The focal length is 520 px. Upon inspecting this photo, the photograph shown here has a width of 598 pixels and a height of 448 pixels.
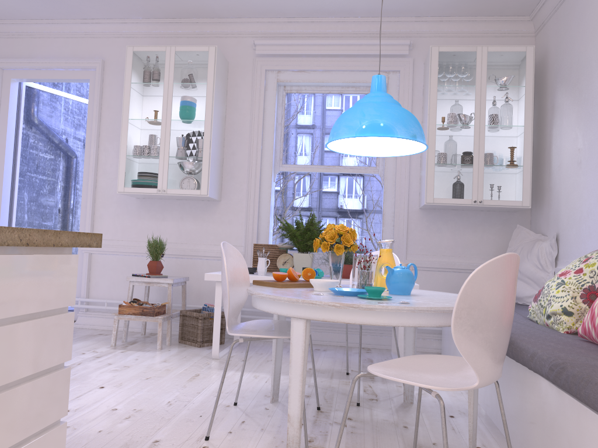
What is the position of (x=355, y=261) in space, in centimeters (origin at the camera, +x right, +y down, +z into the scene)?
(30, 20, 269)

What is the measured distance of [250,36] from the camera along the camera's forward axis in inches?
190

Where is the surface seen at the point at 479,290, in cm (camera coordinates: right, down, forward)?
(52, 19, 149)

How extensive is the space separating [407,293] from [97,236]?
1.46m

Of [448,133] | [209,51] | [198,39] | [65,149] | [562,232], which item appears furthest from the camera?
[65,149]

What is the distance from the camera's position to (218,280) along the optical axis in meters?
3.71

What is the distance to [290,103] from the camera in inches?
193

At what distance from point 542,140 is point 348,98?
1.71 meters

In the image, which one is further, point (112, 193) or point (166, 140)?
point (112, 193)

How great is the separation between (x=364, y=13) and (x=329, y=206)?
3.80 metres

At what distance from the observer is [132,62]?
4.54 metres

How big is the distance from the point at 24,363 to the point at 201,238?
3.53m

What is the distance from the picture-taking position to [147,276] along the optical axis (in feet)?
13.9

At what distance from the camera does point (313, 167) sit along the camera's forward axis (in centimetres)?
484

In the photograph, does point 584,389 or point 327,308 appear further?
point 327,308

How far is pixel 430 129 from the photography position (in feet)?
13.8

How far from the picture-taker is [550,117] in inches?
161

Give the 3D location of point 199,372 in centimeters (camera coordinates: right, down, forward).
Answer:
(-64, 96, 334)

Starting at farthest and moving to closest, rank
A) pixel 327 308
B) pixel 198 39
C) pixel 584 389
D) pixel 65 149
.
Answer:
pixel 65 149 > pixel 198 39 > pixel 327 308 > pixel 584 389

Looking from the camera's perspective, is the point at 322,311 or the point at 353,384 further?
the point at 322,311

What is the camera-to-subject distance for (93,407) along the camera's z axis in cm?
254

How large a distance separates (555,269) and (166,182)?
10.4ft

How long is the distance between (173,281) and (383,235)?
186 centimetres
